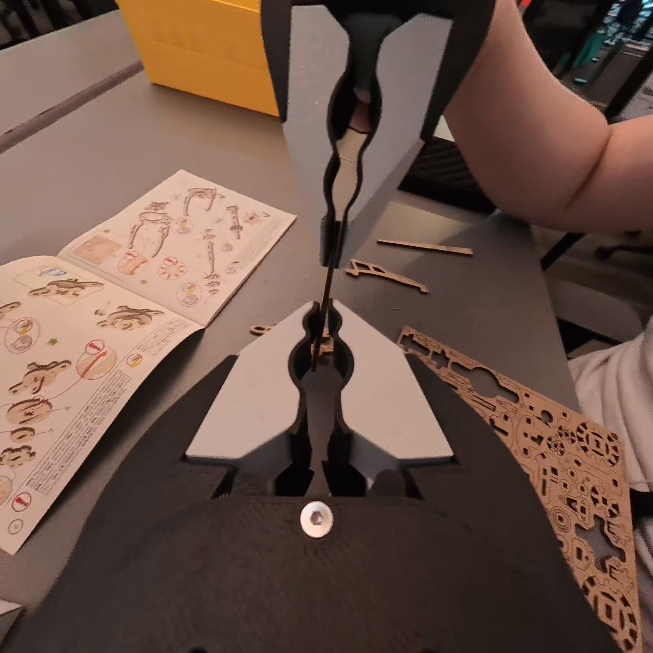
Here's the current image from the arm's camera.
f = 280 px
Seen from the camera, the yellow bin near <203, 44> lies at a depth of 0.34m.
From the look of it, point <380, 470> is 0.07m from the camera.
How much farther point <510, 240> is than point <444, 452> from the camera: 0.26m.
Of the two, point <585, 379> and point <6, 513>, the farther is point <585, 379>.
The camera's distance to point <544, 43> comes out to 1.43m.
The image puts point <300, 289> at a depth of 0.24m.
